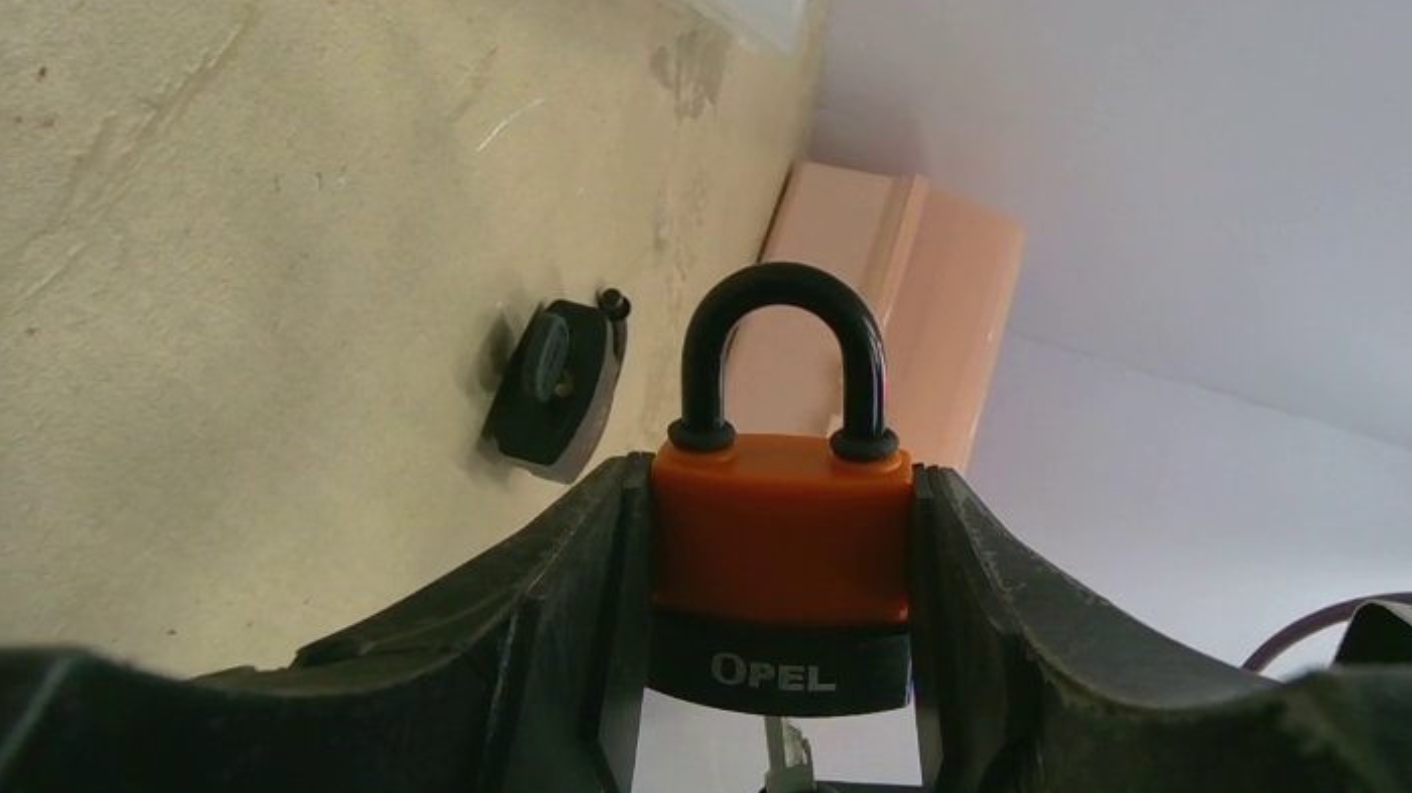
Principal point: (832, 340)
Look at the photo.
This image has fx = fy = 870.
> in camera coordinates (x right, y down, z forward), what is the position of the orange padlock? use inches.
(-0.3, 1.0, 4.9)
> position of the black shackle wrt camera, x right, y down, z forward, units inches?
(-0.3, -0.3, 5.1)
